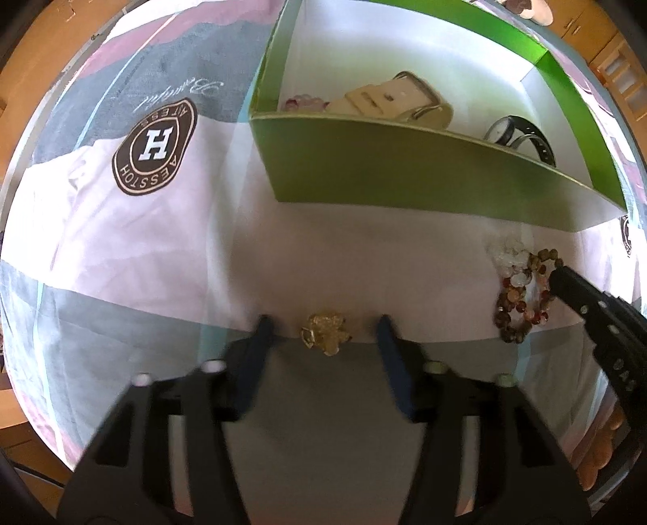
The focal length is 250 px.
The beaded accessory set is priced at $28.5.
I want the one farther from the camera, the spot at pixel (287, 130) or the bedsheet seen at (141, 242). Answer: the bedsheet seen at (141, 242)
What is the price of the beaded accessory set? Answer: $28.5
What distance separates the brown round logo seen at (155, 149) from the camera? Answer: roughly 13.6 cm
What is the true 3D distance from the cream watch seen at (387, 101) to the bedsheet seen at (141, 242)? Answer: roughly 15.5 cm
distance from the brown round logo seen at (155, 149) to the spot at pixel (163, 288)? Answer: roughly 10.0 cm
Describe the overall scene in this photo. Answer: A black two-fingered gripper is open above a table covered with a pink, grey and white striped cloth. A small gold item lies between its fingertips, and an open box with accessories inside sits farther back. A beaded bracelet lies on the cloth to the right, near another black robotic-looking part.
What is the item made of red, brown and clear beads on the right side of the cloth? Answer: It is a beaded bracelet.
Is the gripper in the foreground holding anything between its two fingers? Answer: No, it isn't gripping anything
